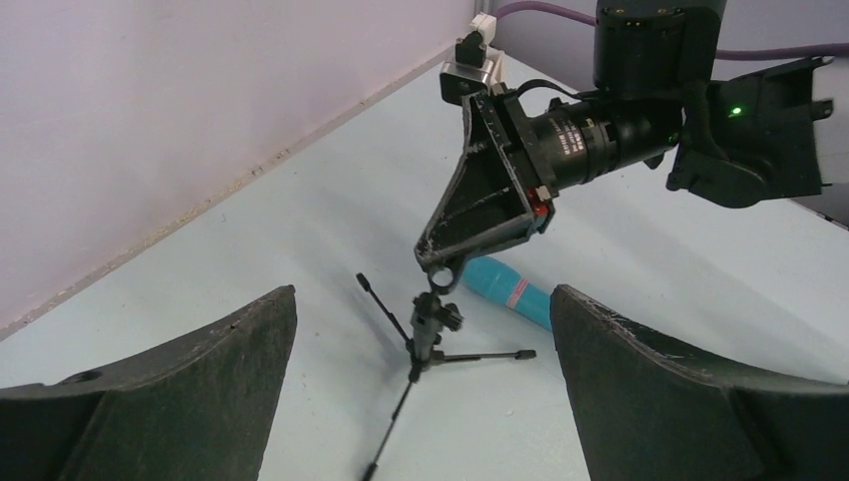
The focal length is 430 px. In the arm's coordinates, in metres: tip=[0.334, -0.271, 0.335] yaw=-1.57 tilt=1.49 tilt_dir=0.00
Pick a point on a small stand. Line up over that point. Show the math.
Small stand: at (435, 316)
Where the gripper would land: (429, 458)
Offset right in the picture ≈ 0.006 m
Offset up in the picture ≈ 0.065 m
Picture right, in the arm's axes = (cos(yaw), sin(yaw)) = (cos(-1.57), sin(-1.57)) = (0.001, -1.000)
Picture up, in the arm's axes = (-sin(yaw), cos(yaw)) = (1.000, 0.001)
Move = offset right · picture right + offset up · picture up = 0.006 · (0.001, -1.000) + 0.065 · (1.000, 0.001) = (0.065, -0.006) m
New position = tip + move = (0.334, -0.271) + (0.065, -0.006) = (0.399, -0.277) m
Length of the move = √(0.065² + (-0.006)²) = 0.065 m
Lined up before the move (within 0.02 m)? 0.065 ≥ 0.02, so no
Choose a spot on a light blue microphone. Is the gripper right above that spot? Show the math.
Light blue microphone: at (491, 278)
Where the gripper would land: (429, 458)
Offset right in the picture ≈ 0.070 m
Offset up in the picture ≈ 0.177 m
Picture right, in the arm's axes = (cos(yaw), sin(yaw)) = (cos(-1.57), sin(-1.57)) = (0.001, -1.000)
Picture up, in the arm's axes = (-sin(yaw), cos(yaw)) = (1.000, 0.001)
Move = offset right · picture right + offset up · picture up = 0.070 · (0.001, -1.000) + 0.177 · (1.000, 0.001) = (0.177, -0.070) m
New position = tip + move = (0.334, -0.271) + (0.177, -0.070) = (0.511, -0.341) m
Length of the move = √(0.177² + (-0.070)²) = 0.190 m
Lined up (within 0.02 m)? 0.190 ≥ 0.02, so no
